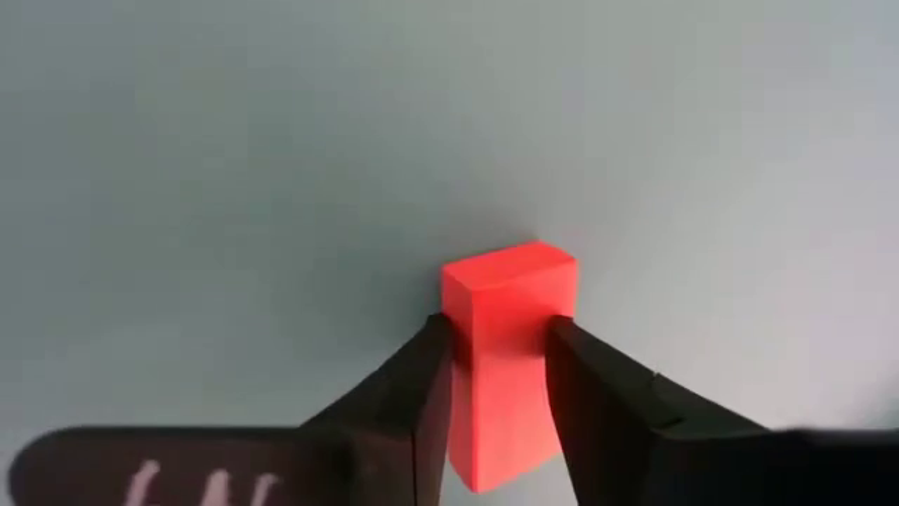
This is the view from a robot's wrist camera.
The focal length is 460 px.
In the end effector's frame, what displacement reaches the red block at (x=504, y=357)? 1 mm right, 0 mm down and 10 mm back to reach the red block at (x=504, y=357).
